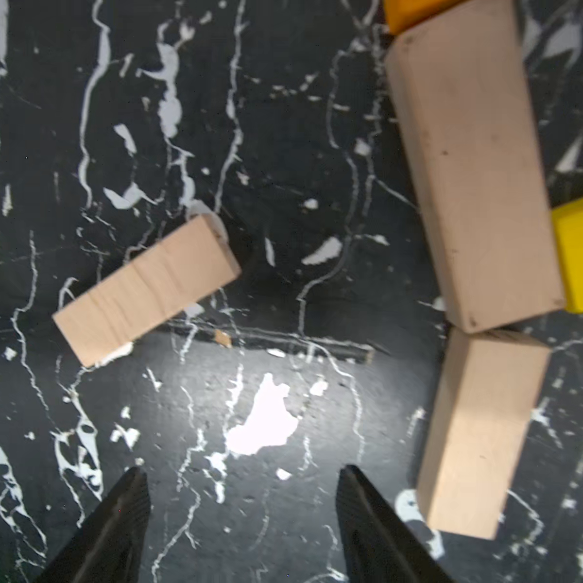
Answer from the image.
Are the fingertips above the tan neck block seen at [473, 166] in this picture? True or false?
False

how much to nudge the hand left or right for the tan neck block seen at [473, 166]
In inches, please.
Right by 2.7 inches

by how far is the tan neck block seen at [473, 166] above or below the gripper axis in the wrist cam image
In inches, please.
Up by 3.0 inches

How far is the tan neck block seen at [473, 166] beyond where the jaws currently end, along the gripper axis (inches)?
~1.6 inches

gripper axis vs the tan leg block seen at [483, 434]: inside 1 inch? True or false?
False

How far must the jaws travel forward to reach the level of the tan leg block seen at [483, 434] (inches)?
~0.9 inches

